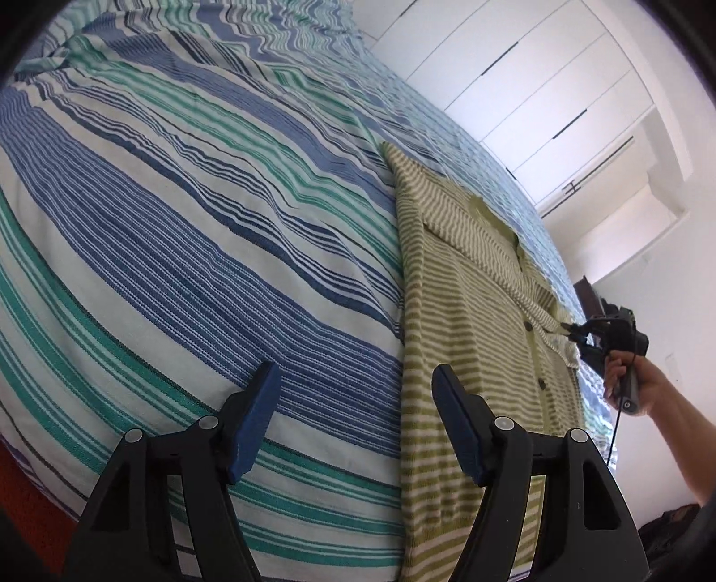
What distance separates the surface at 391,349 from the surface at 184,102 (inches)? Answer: Around 10.5 in, point to point.
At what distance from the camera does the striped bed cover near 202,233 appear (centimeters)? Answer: About 12.0 cm.
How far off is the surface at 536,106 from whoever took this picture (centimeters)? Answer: I'd estimate 147.4 cm.
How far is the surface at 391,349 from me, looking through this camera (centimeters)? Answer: That's 15.2 cm.
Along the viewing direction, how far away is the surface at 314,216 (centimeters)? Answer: Looks like 18.2 cm.
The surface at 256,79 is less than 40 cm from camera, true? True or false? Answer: true
